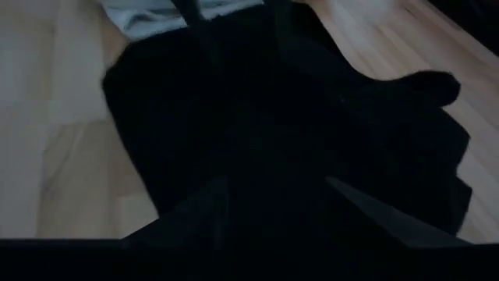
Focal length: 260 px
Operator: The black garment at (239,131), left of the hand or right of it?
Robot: left
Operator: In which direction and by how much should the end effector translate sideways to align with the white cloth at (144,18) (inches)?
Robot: 5.1 to the left
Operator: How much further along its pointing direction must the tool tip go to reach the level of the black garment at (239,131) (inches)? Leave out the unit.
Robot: 4.7
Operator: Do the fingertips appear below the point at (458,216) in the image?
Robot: no
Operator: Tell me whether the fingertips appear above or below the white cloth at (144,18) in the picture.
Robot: below
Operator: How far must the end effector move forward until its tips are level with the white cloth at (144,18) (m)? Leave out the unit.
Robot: 0.218
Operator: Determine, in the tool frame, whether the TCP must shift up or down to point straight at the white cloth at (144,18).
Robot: up
